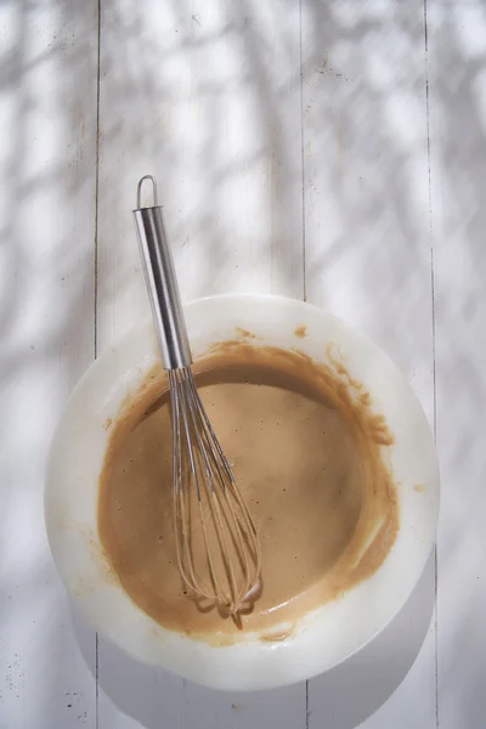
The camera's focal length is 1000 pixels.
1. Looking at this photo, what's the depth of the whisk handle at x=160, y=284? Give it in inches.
I'd estimate 22.2 inches.
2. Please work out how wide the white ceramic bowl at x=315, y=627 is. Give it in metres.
About 0.232 metres across.
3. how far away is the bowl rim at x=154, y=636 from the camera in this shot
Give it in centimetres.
60.0 centimetres from the camera.
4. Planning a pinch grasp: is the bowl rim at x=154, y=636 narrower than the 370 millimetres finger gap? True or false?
true
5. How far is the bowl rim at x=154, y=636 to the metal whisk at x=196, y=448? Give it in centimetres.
Approximately 11.5 centimetres.
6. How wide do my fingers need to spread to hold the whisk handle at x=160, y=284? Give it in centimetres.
1.5 centimetres, roughly.
